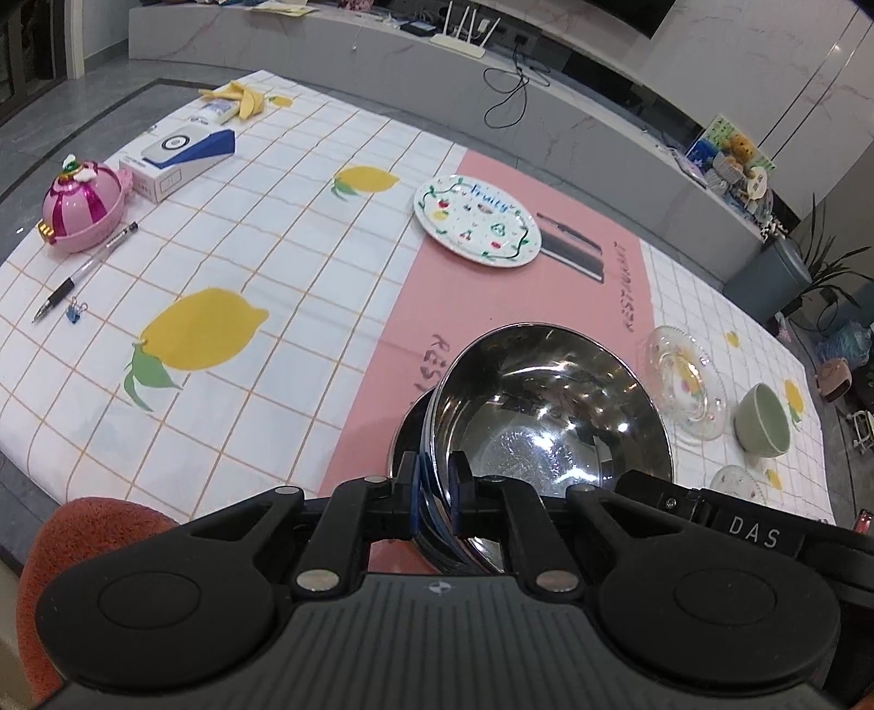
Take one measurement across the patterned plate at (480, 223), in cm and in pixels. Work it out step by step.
Physical size ≈ 14.7 cm
Edges: (417, 190), (539, 251)
Size in pixels = √((539 - 417)² + (251 - 190)²) = 136 px
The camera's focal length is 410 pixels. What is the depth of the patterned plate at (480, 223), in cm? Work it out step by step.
Depth = focal length · physical size / size in pixels = 410 · 14.7 / 136 = 44.3 cm
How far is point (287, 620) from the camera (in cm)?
5.0
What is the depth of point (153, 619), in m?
0.041
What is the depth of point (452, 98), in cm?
122.8
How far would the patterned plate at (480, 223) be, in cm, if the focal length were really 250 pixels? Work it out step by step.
Depth = focal length · physical size / size in pixels = 250 · 14.7 / 136 = 27.0 cm
